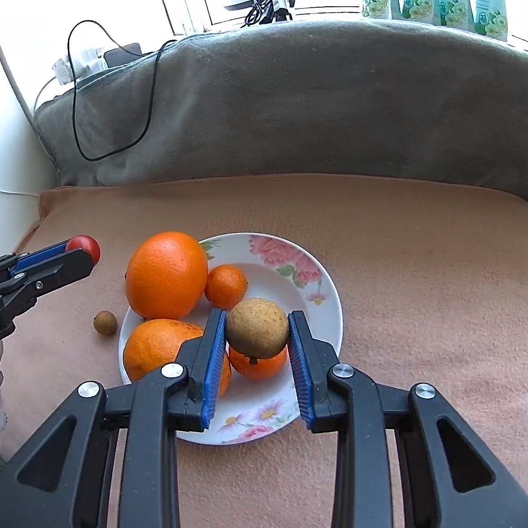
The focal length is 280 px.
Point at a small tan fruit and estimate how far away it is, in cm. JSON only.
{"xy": [257, 328], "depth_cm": 10.7}
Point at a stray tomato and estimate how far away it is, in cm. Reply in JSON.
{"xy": [85, 242], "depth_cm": 15.6}
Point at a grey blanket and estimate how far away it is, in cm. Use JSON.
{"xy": [392, 98], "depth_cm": 21.3}
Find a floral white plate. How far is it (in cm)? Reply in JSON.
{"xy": [282, 273], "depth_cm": 22.9}
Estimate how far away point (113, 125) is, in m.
0.322
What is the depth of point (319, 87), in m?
0.227
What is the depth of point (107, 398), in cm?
6.7
